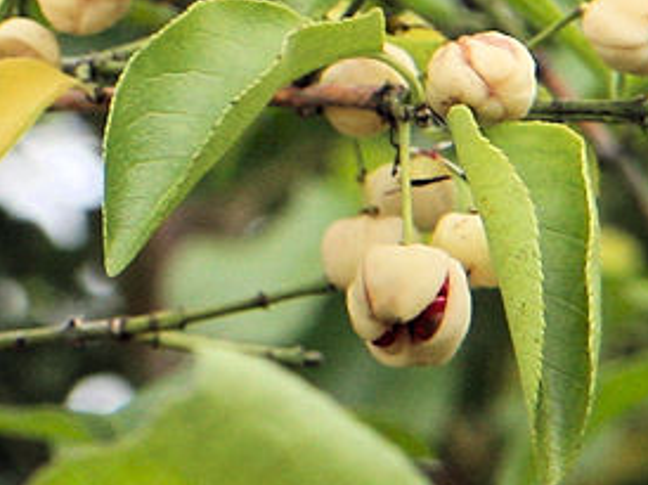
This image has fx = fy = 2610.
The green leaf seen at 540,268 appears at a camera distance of 204 mm.
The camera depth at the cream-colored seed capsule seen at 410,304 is 217 mm.
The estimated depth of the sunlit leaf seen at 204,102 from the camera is 209 mm.
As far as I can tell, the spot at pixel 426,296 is 217 mm from the camera.
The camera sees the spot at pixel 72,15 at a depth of 242 mm.
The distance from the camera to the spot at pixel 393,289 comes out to 218 mm.
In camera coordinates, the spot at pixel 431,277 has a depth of 218 mm.
